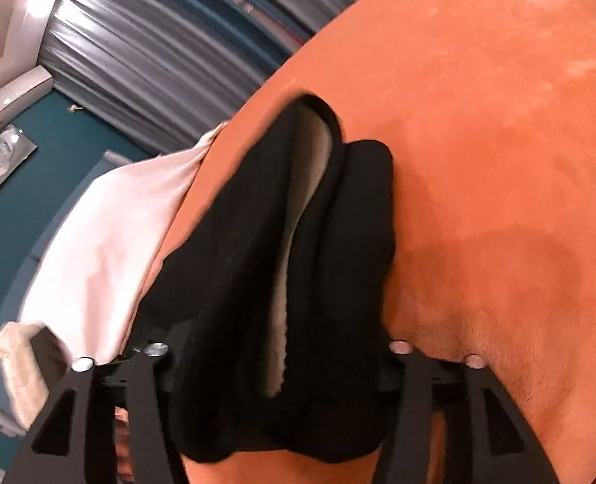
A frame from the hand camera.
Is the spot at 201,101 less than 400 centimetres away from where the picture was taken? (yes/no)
Yes
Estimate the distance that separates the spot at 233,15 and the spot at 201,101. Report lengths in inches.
26.8 inches
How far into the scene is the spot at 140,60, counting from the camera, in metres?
1.320 metres
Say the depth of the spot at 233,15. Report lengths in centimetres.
114.8 centimetres
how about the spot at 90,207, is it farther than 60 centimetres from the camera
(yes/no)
Yes
